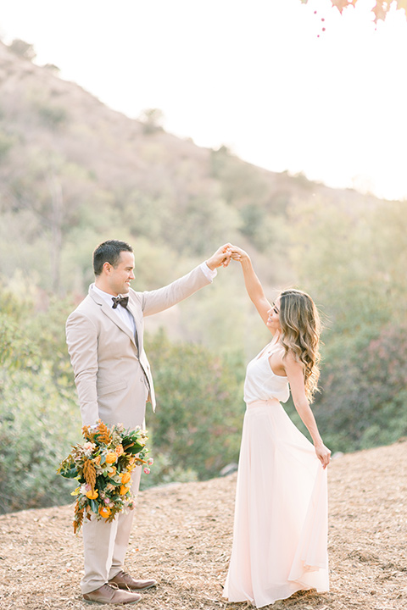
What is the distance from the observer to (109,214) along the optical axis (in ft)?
124

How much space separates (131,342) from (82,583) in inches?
54.9

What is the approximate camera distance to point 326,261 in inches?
712

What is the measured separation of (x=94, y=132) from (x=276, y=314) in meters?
50.2

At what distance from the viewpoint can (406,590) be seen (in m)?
3.69

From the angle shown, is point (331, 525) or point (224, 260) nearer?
point (224, 260)

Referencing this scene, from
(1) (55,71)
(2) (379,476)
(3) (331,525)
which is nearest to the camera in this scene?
(3) (331,525)

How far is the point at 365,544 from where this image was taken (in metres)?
4.52

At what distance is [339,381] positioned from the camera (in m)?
11.9

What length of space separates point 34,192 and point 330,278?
2611 cm

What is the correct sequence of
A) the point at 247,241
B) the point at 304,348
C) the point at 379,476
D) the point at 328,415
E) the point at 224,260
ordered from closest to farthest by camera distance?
the point at 304,348 → the point at 224,260 → the point at 379,476 → the point at 328,415 → the point at 247,241

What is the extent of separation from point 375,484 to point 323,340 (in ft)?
21.0

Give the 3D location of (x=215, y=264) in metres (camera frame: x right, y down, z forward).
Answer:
(0.08, -0.27, 4.18)

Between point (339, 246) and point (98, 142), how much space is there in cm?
3523

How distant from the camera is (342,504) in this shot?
5.73m

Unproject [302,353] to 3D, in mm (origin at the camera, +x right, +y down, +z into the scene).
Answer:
(546, 269, 3482)

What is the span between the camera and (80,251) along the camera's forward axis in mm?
27047

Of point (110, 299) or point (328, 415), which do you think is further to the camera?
point (328, 415)

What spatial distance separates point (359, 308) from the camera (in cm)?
1320

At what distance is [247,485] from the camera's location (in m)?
3.62

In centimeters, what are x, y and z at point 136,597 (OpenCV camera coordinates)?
(-38, 166, 356)

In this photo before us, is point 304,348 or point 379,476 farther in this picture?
point 379,476

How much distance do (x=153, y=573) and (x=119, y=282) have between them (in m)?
1.92
